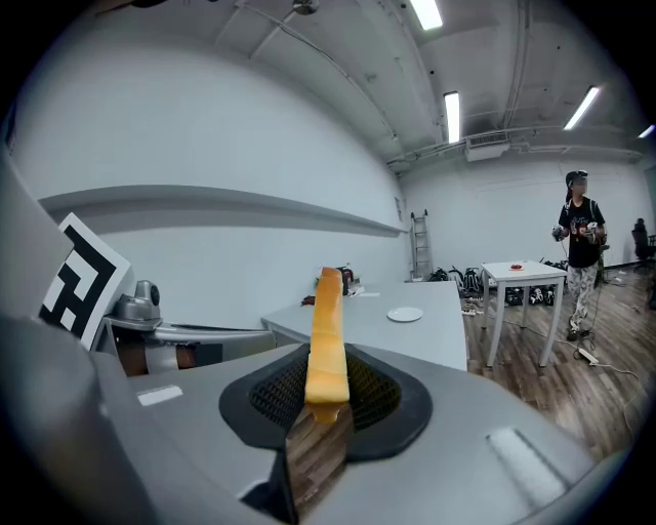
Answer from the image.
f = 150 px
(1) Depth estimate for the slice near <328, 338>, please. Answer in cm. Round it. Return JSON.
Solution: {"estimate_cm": 10}
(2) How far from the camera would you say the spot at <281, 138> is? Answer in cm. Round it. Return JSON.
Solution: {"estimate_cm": 93}
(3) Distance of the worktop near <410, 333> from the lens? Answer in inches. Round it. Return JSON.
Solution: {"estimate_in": 18}
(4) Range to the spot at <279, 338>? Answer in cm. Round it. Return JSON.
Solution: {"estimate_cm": 91}
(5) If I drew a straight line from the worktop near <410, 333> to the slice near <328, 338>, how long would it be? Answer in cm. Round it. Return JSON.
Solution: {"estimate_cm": 50}
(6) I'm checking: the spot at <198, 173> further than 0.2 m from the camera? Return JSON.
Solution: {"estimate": true}
